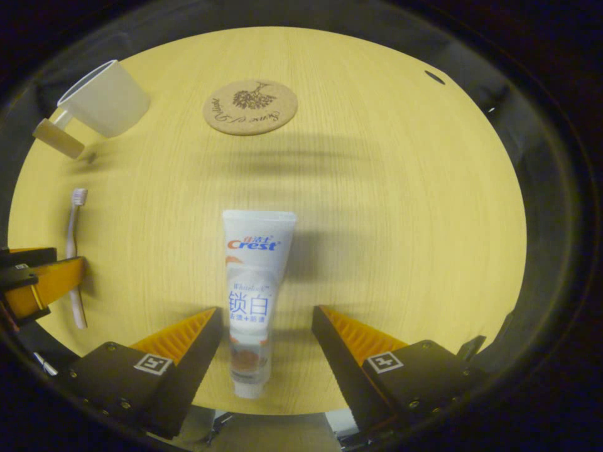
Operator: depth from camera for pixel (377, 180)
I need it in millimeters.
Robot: About 174 millimeters
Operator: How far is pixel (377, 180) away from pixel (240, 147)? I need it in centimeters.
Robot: About 12.9 centimeters
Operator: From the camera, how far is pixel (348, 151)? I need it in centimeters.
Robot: About 17.5 centimeters
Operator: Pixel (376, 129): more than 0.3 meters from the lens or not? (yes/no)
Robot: No
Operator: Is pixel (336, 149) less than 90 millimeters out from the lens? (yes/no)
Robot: No
